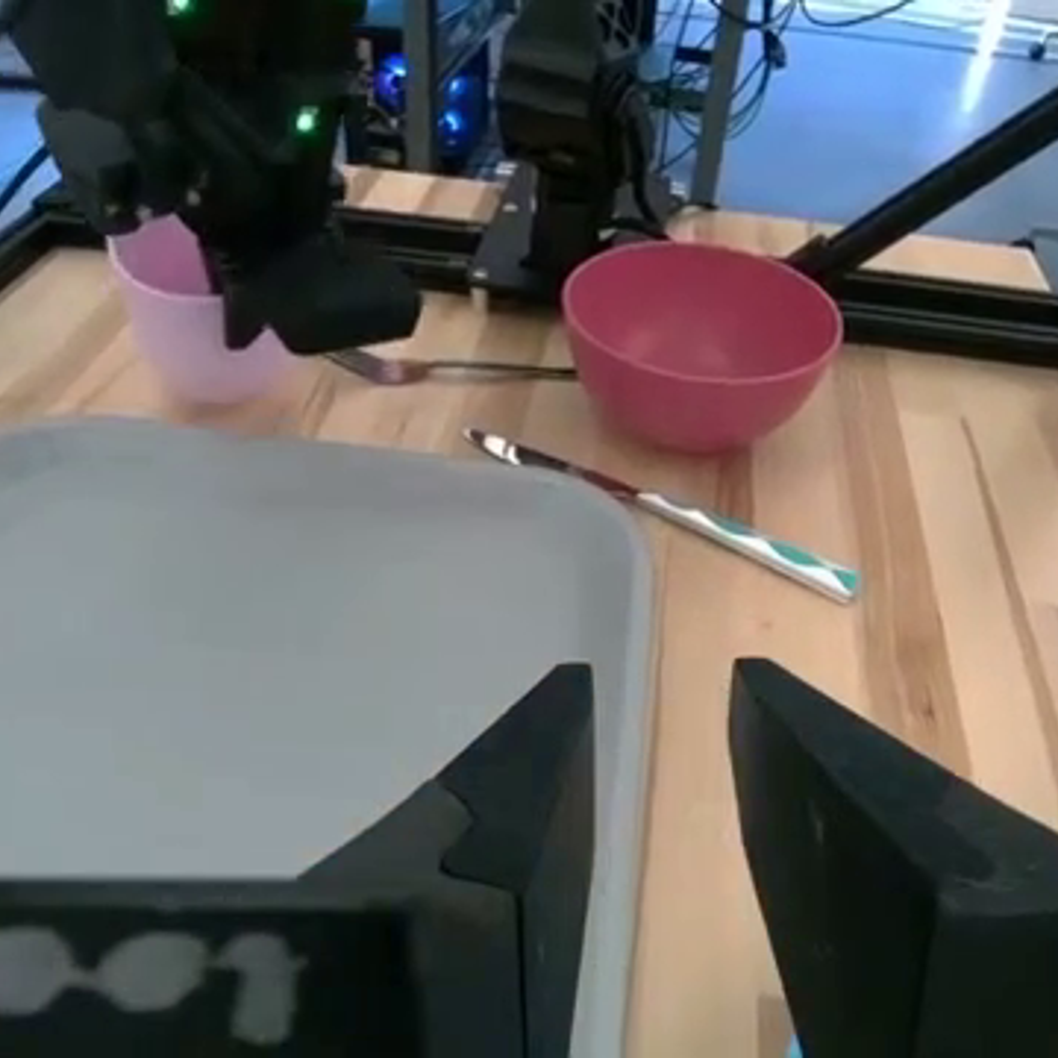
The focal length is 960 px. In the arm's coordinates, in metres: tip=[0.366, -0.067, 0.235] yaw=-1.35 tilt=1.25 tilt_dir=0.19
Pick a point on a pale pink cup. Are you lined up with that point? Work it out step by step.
Pale pink cup: pixel (192, 318)
Going straight down, the gripper lands: below the picture
Offset right in the picture ≈ -0.194 m
Offset up in the picture ≈ 0.362 m
Picture right, in the arm's axes = (cos(yaw), sin(yaw)) = (cos(-1.35), sin(-1.35)) = (0.219, -0.976)
Picture up, in the arm's axes = (-sin(yaw), cos(yaw)) = (0.976, 0.219)
Move = offset right × picture right + offset up × picture up = -0.194 × (0.219, -0.976) + 0.362 × (0.976, 0.219) = (0.311, 0.269) m
New position = tip + move = (0.366, -0.067) + (0.311, 0.269) = (0.677, 0.202) m
Distance to move = √(0.311² + 0.269²) = 0.411 m
Lined up (within 0.02 m)? 0.411 ≥ 0.02, so no
